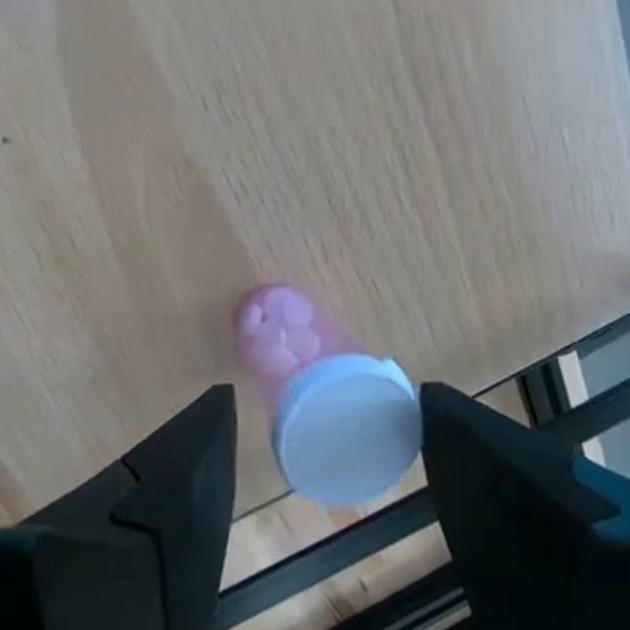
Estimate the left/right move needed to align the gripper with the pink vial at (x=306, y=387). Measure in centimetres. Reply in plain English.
0.7 cm left.

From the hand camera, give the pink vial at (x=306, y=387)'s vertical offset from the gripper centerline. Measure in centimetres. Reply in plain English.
Nudge it 1.0 cm up.

